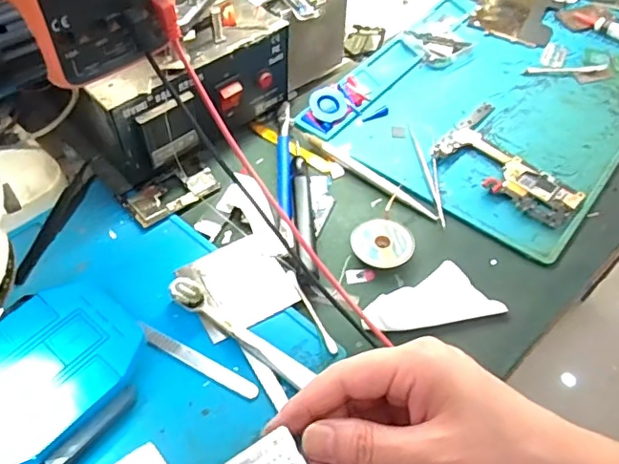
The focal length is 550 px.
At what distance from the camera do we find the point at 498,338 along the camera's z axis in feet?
1.244

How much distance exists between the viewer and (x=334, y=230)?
0.427 meters

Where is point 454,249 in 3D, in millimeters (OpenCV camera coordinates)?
(108, 13, 413)

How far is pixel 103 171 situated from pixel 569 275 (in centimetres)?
36.8

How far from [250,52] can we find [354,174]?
0.421 ft

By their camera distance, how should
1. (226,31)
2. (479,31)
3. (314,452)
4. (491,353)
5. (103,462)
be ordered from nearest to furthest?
(314,452), (103,462), (491,353), (226,31), (479,31)

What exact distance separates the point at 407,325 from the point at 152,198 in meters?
0.219

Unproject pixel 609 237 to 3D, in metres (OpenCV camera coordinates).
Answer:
(0.232, 0.004, 0.428)

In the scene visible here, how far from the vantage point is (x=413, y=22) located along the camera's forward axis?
60.2cm

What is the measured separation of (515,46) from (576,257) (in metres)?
0.263

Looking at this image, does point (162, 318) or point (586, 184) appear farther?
point (586, 184)

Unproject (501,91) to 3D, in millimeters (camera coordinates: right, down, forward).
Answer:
(184, -135, 530)

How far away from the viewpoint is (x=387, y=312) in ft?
1.247

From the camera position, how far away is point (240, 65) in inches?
17.11

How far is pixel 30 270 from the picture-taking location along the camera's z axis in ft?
1.268

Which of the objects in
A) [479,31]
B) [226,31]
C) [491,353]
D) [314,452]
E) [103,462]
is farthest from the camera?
[479,31]

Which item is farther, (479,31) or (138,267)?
(479,31)

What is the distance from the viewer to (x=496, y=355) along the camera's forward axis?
1.225 ft

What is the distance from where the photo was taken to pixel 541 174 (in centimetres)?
46.0

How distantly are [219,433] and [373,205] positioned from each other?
211 millimetres

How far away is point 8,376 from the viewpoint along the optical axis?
0.321 m

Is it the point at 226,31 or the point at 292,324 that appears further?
the point at 226,31

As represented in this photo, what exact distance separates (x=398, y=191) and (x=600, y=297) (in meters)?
1.022
